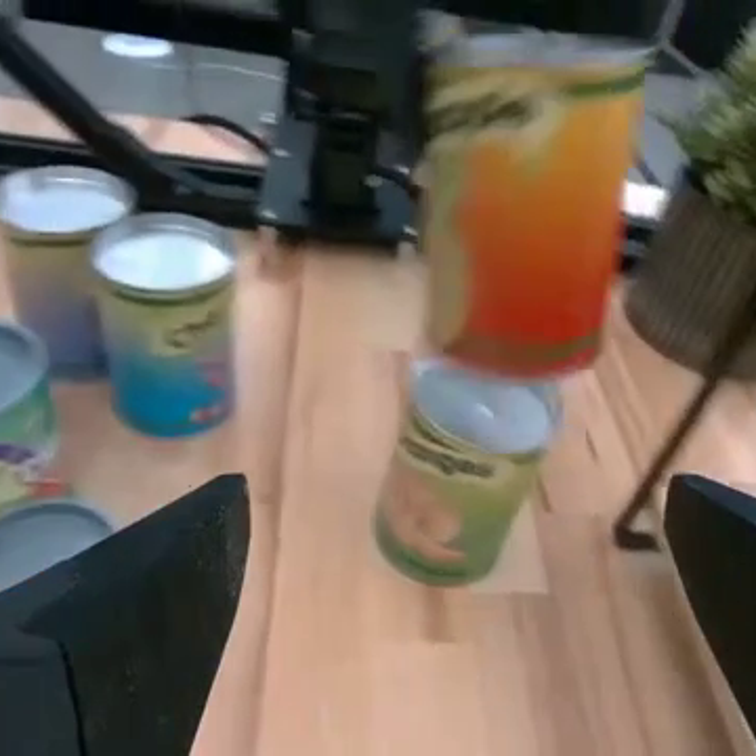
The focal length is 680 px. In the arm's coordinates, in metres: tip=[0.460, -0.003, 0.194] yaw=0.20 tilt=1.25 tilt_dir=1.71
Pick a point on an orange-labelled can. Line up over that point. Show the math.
Orange-labelled can: at (526, 200)
Where the gripper would land: below the picture
Error right in the picture ~ 0.023 m
Error up in the picture ~ 0.111 m
Picture right, in the arm's axes = (cos(yaw), sin(yaw)) = (cos(0.20), sin(0.20)) = (0.980, 0.199)
Picture up, in the arm's axes = (-sin(yaw), cos(yaw)) = (-0.199, 0.980)
Move = error right * picture right + error up * picture up = 0.023 * (0.980, 0.199) + 0.111 * (-0.199, 0.980) = (0.000, 0.113) m
New position = tip + move = (0.460, -0.003) + (0.000, 0.113) = (0.460, 0.110) m
Length of the move = sqrt(0.000**2 + 0.113**2) = 0.113 m
Lined up to begin with (within 0.02 m)? 0.113 >= 0.02, so no
